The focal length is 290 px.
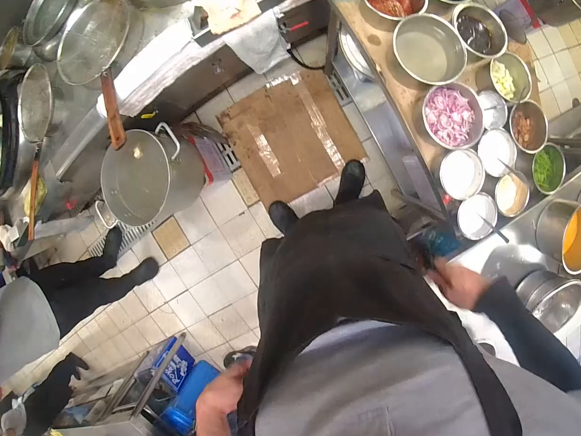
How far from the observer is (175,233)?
1.54 metres

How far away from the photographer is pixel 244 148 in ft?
4.68

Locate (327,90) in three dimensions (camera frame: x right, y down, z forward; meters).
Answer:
(0.162, -0.633, 1.337)

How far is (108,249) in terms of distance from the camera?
1599 millimetres

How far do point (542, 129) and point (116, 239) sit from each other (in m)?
2.09

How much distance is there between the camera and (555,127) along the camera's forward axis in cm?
107.9

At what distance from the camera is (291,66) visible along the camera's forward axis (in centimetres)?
130.3

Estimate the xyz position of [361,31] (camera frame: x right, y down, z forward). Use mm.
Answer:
(155, -464, 596)

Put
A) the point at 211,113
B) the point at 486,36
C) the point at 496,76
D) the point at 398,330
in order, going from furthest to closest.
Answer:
1. the point at 211,113
2. the point at 496,76
3. the point at 486,36
4. the point at 398,330

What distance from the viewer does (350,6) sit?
0.58 m

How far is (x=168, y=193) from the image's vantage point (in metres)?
0.84

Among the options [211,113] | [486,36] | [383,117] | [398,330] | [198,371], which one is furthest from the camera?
[198,371]

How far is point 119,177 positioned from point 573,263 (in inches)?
60.07

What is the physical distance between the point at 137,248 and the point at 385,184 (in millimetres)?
1456

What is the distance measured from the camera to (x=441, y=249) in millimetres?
923

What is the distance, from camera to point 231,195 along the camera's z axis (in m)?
1.47

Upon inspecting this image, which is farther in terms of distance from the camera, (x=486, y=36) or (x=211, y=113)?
(x=211, y=113)

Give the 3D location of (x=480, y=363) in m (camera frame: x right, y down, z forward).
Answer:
(0.162, 0.133, 0.194)

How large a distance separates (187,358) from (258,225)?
3.351 ft

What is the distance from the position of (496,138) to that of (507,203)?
182mm

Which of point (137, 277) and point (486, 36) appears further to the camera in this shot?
point (137, 277)

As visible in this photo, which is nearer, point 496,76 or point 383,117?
point 496,76

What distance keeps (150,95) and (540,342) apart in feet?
3.31
